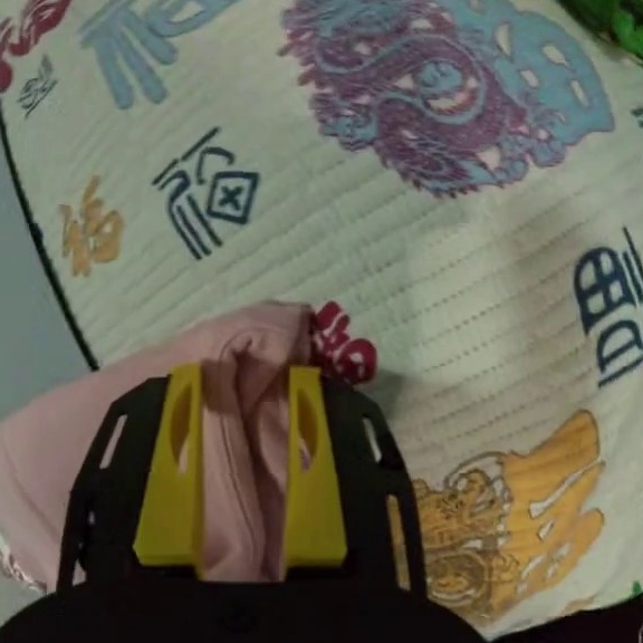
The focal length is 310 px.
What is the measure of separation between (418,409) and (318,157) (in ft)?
0.401

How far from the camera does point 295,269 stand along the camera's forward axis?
145 mm

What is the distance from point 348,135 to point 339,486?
0.137m

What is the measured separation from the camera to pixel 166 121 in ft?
0.468

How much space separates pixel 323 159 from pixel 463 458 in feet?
0.508

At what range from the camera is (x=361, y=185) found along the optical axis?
135 mm

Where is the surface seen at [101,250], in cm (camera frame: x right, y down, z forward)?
(-13.3, -5.0, 16.2)

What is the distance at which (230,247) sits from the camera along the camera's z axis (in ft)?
0.487

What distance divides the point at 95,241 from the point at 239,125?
113 mm

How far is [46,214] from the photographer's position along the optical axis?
16.5 centimetres

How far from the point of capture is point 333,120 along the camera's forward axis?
0.429ft

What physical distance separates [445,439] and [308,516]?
105 millimetres

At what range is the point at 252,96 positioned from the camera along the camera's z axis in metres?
0.135

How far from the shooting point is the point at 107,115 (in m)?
0.147

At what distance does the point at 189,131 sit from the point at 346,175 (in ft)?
0.281

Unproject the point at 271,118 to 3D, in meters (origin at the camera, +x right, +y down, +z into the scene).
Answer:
(-0.018, -0.097, 0.135)

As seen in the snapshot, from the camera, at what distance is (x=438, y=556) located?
0.154 metres

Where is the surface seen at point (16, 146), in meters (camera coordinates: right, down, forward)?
(-0.240, -0.168, 0.162)
